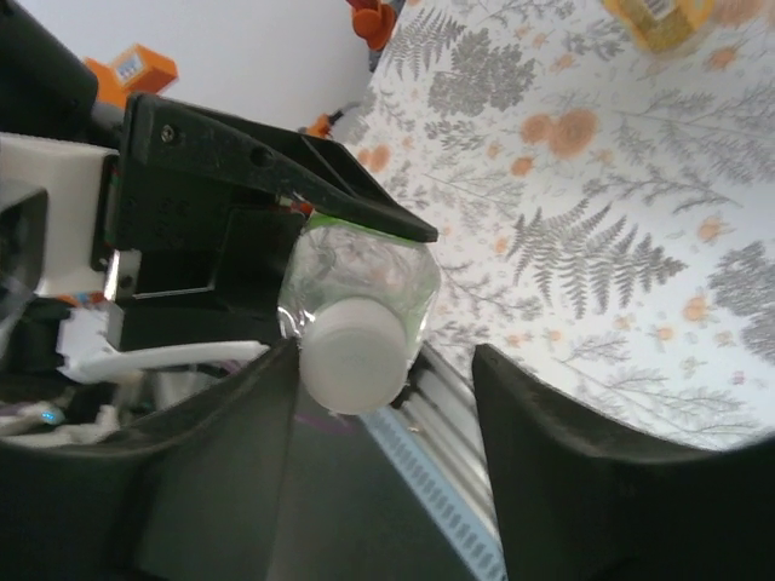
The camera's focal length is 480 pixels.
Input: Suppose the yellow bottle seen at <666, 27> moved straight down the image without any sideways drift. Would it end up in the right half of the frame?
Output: yes
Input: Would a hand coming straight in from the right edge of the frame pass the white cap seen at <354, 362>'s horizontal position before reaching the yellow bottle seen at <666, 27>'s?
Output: no
